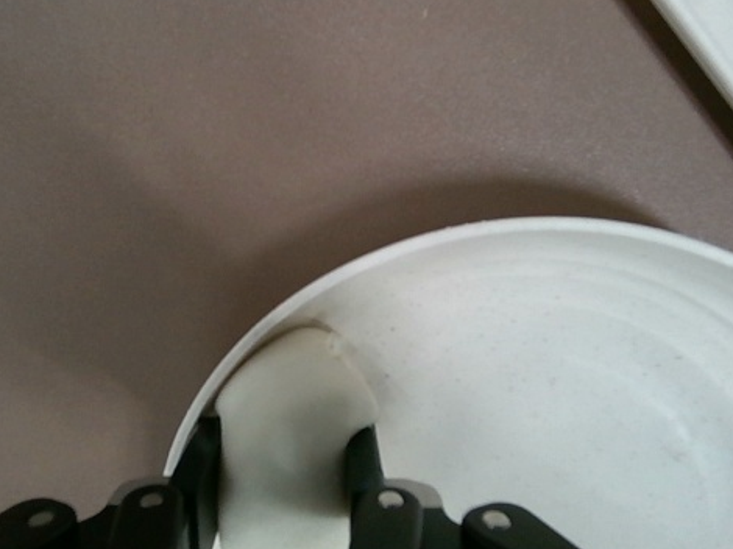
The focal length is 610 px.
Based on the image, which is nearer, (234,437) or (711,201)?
(234,437)

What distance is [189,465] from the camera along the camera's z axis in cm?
13.4

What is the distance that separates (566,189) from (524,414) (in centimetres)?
6.1

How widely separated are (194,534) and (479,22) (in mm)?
133

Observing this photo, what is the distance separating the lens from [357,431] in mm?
151

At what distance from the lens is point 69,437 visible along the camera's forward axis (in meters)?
0.175

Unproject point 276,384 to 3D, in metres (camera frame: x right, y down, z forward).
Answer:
(-0.021, 0.026, 0.141)

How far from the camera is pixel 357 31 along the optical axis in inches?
5.67

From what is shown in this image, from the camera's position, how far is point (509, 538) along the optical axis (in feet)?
0.354

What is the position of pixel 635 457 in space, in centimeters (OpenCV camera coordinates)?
(7.5, 5.1, 17.6)

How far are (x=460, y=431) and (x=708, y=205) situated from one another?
0.088m

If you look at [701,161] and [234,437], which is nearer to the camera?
[234,437]

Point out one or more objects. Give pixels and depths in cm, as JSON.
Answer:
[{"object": "plate", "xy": [601, 382], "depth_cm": 16.5}]

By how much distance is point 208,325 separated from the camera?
0.166 m

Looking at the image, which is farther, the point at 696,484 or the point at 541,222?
the point at 696,484

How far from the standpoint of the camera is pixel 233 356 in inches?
6.07

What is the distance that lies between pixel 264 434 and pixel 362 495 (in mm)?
26

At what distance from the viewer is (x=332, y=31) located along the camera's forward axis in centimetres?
14.4
